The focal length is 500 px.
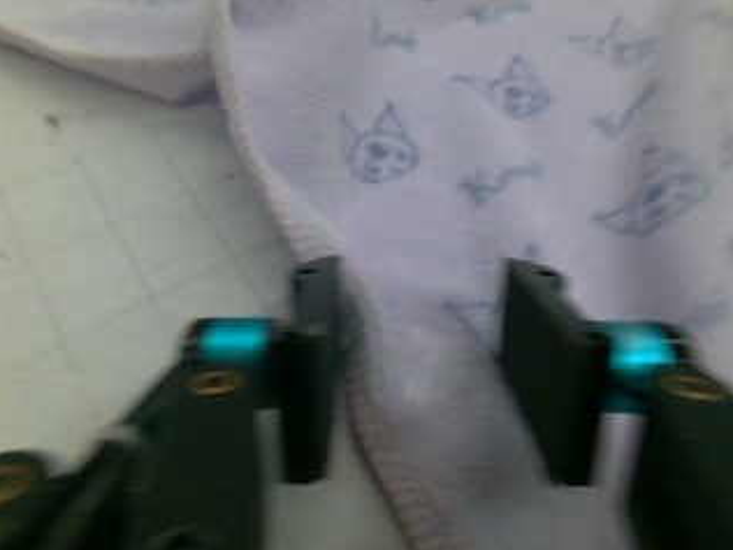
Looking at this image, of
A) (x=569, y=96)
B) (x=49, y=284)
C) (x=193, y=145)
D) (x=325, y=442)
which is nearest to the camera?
(x=325, y=442)

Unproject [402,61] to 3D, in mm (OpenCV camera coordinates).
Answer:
(11, -66, 154)

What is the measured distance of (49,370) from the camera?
0.101 m

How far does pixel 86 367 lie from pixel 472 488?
7.9 centimetres

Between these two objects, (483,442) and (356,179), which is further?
(356,179)

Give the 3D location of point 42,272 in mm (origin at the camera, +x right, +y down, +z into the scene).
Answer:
(-72, -1, 112)

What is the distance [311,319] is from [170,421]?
2.4cm

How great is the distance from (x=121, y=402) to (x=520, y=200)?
101 mm

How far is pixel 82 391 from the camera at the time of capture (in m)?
0.100

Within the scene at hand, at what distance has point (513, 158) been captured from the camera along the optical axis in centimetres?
13.6

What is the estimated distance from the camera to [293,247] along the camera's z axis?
0.106m

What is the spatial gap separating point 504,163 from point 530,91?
0.045m

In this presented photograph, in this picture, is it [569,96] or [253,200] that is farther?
[569,96]

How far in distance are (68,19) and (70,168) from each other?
65mm

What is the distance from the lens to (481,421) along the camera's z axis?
0.090m

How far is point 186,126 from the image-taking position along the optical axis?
140 millimetres

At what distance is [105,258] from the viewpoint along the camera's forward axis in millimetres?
116

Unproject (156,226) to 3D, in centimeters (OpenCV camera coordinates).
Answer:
(-5.1, -1.2, 12.2)

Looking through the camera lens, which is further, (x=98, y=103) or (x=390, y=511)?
(x=98, y=103)

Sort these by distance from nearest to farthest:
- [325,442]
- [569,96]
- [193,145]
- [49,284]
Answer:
[325,442] < [49,284] < [193,145] < [569,96]

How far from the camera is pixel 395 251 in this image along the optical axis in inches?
4.32

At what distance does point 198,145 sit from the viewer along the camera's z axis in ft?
0.448

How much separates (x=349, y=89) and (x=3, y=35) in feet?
0.350
